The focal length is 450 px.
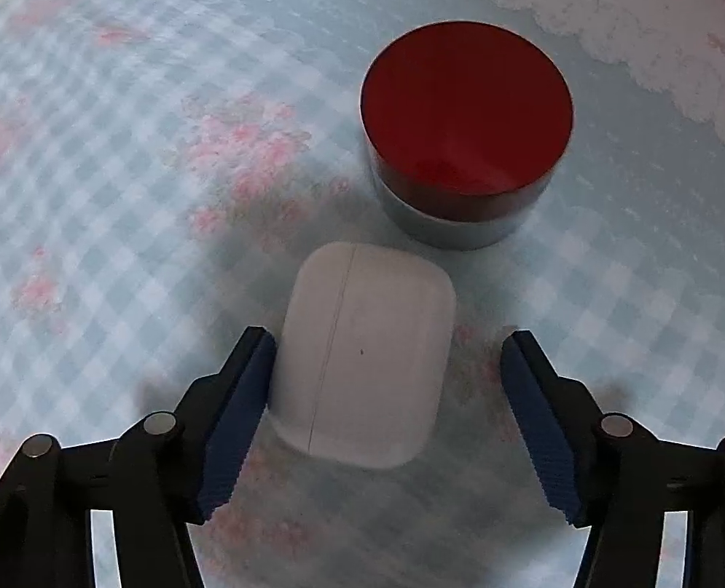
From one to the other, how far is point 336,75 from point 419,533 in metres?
0.16

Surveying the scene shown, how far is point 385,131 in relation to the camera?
4.19 inches

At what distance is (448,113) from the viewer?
4.16 inches

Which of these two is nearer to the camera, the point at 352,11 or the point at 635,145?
the point at 635,145

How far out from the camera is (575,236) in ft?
0.43

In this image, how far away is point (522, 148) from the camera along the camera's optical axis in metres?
0.10

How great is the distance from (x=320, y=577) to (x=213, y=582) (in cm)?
3.8

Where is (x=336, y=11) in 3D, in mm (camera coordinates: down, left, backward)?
(-117, 13, -160)

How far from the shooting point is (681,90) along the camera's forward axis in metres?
0.14

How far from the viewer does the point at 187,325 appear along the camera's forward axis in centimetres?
14.1

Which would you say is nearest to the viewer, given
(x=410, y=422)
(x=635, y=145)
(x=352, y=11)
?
(x=410, y=422)

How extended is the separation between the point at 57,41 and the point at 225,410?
0.23m

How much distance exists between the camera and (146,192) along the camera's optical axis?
15.3 centimetres

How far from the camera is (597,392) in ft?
0.40

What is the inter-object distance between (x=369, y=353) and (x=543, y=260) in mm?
63

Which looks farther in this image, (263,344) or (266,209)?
(266,209)

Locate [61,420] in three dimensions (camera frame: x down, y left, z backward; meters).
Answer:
(0.053, 0.115, -0.139)

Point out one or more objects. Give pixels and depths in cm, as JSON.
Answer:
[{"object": "red lid", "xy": [467, 140], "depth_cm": 10.4}, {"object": "white earbud case", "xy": [365, 354], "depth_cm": 11.6}]
